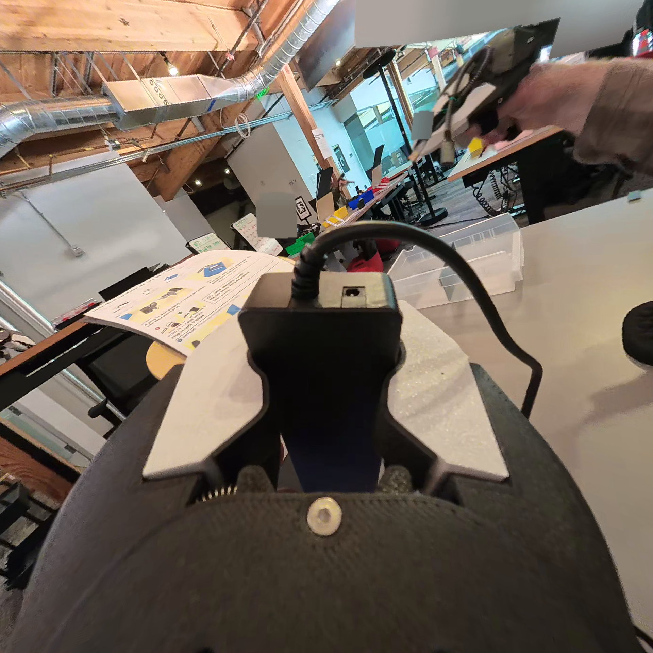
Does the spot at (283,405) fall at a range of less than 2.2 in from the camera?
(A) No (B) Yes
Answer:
A
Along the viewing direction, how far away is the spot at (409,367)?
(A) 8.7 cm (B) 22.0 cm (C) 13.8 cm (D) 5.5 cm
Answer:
A
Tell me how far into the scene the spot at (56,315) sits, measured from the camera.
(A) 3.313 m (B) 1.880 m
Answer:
A
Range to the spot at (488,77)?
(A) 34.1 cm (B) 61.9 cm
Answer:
A
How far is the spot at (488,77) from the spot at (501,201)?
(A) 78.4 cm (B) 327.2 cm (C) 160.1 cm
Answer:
B
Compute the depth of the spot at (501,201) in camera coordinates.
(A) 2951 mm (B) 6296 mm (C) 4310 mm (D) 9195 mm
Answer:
A
